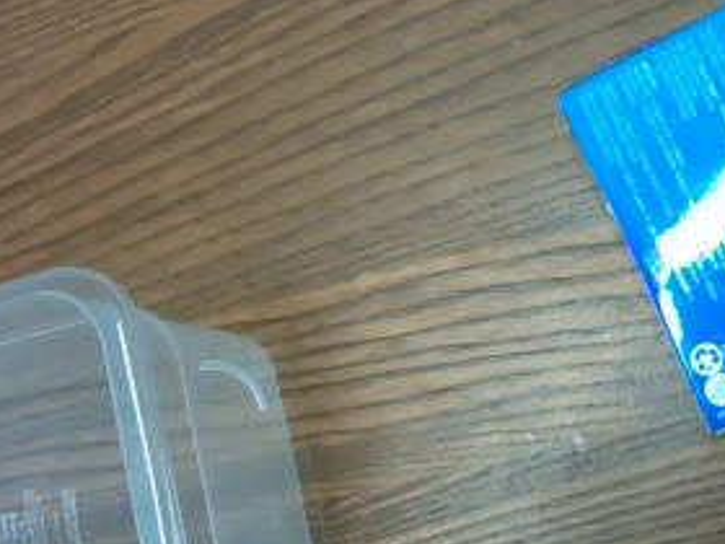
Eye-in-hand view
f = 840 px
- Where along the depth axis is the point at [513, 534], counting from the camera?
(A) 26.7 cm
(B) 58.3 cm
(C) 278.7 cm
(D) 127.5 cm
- A
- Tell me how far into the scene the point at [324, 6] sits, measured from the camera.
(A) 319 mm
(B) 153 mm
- A
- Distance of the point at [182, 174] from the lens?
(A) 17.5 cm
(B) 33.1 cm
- B
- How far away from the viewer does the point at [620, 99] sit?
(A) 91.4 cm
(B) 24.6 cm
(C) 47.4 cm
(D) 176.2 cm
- B
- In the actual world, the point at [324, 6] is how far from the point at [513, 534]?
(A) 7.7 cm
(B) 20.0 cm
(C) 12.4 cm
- B
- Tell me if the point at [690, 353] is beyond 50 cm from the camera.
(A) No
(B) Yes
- A
